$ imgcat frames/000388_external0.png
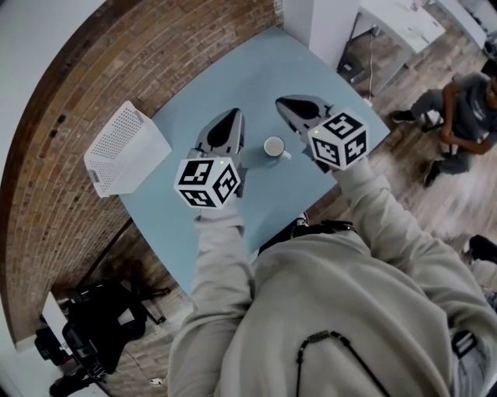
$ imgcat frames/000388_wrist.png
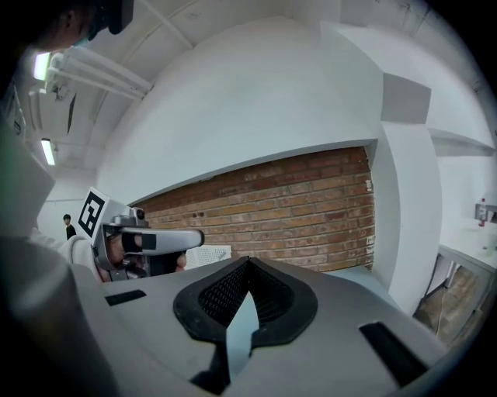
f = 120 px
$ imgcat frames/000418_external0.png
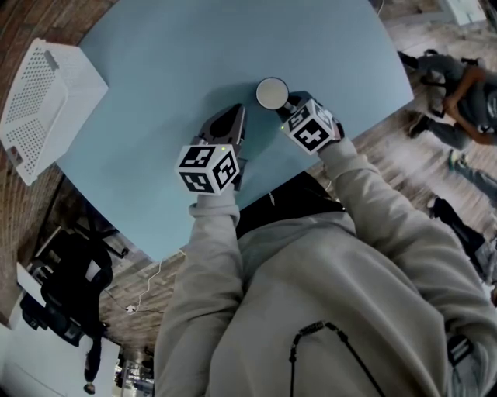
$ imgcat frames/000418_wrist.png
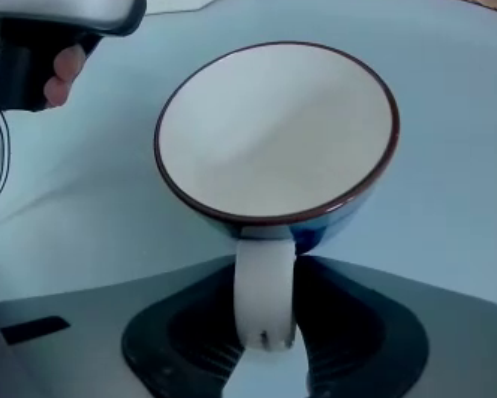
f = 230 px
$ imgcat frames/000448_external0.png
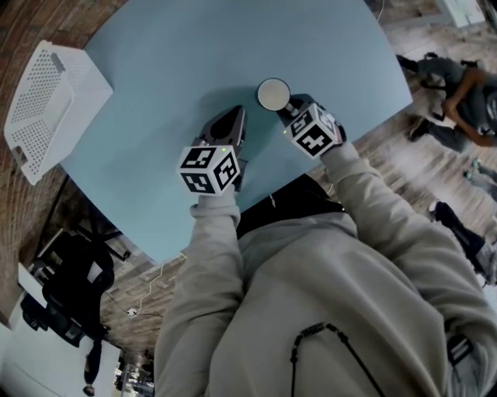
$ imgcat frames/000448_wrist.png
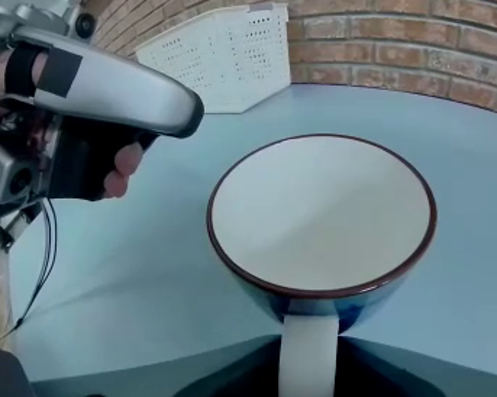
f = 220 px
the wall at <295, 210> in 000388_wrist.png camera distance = 597 mm
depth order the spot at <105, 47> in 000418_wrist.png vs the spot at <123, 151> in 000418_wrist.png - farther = the spot at <105, 47> in 000418_wrist.png
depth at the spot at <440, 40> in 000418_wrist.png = 195 mm
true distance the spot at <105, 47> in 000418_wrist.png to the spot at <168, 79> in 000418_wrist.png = 289 mm
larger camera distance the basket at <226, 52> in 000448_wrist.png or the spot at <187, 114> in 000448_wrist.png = the basket at <226, 52> in 000448_wrist.png
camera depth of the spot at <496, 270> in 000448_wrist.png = 106 mm
